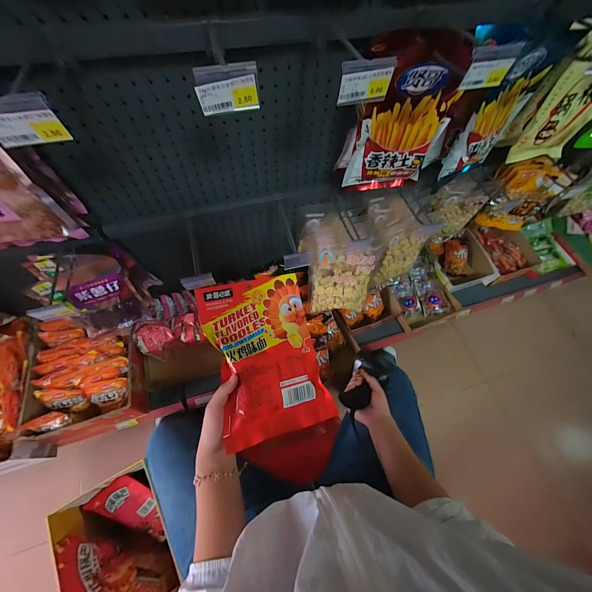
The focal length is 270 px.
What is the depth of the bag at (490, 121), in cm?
57.8
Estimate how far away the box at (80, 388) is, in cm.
80.5
